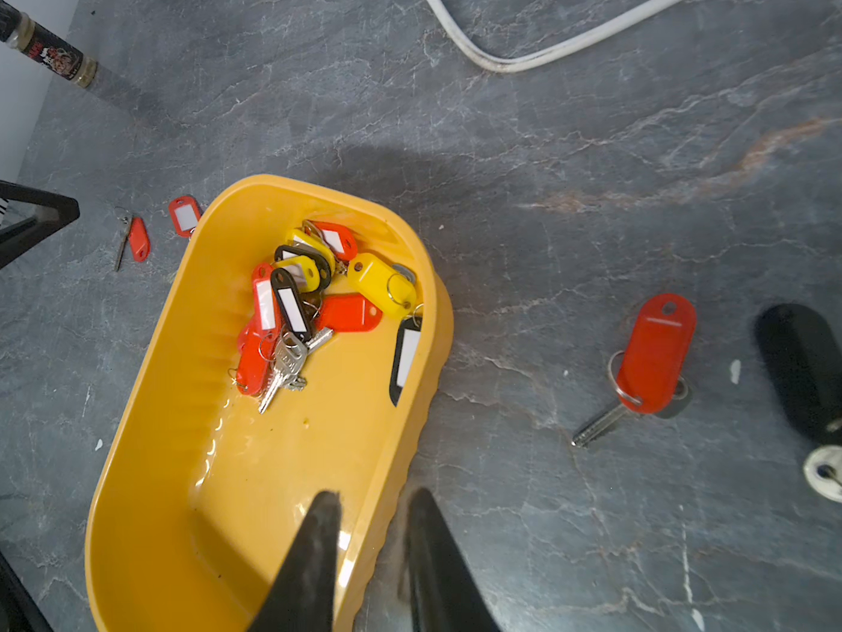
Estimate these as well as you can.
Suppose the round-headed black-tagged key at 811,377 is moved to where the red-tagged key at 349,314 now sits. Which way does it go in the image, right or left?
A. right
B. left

B.

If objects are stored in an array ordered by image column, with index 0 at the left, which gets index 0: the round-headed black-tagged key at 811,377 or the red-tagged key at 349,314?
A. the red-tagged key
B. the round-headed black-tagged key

A.

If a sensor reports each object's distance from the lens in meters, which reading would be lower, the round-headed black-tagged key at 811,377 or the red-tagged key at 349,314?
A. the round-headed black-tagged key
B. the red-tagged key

A.

